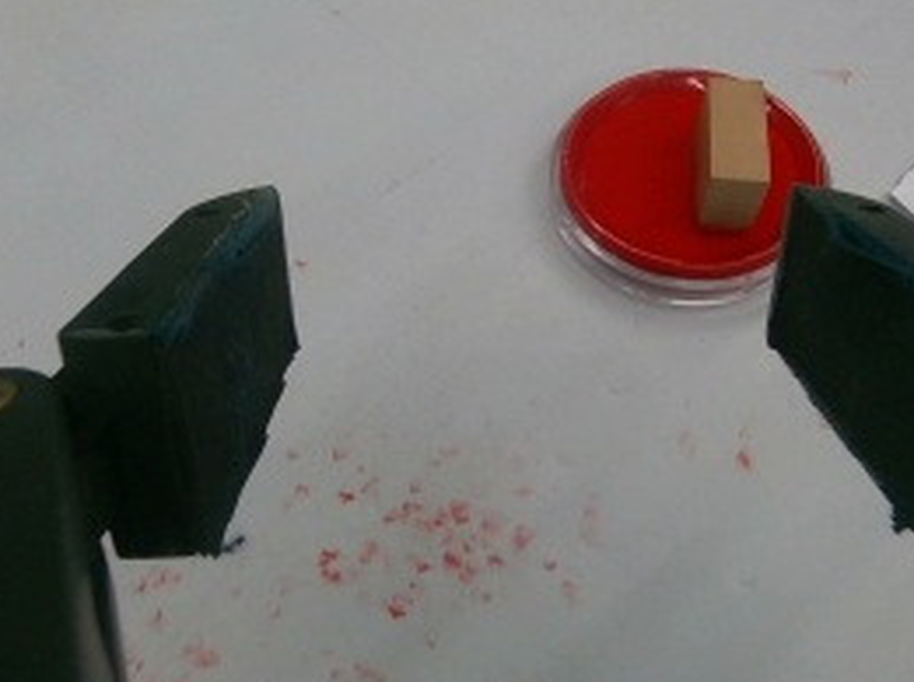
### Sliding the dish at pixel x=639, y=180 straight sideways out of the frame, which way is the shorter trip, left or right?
Right

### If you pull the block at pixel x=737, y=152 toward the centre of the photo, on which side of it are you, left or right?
Left

